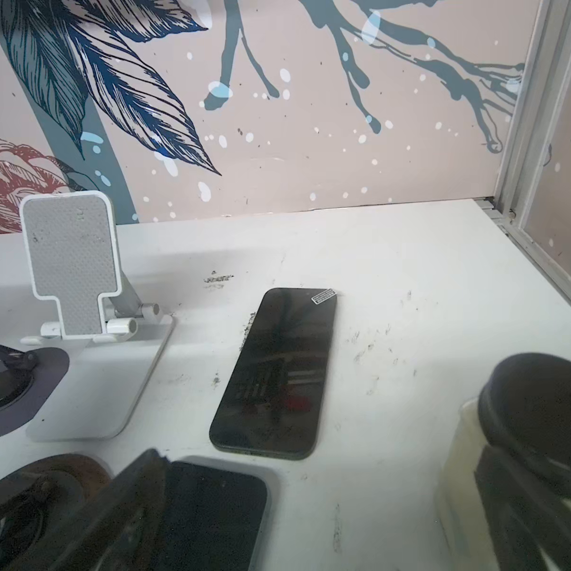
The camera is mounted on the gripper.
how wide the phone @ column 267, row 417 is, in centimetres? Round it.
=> 7 centimetres
